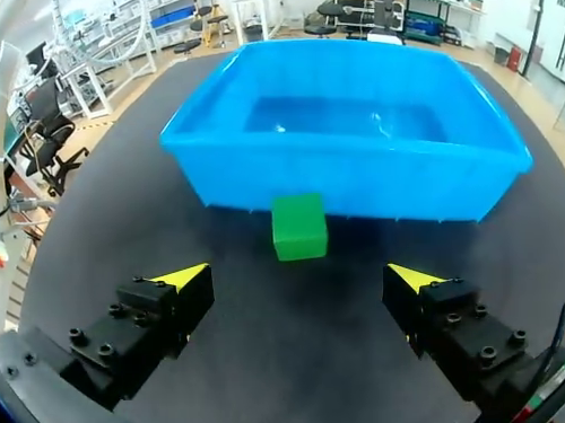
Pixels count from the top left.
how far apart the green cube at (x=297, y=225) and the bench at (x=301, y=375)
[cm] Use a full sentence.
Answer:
The direct distance between the green cube at (x=297, y=225) and the bench at (x=301, y=375) works out to 8.6 cm.
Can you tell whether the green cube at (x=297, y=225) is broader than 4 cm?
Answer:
nope
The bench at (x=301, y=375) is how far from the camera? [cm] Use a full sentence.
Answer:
The camera is separated from the bench at (x=301, y=375) by 9.8 cm.
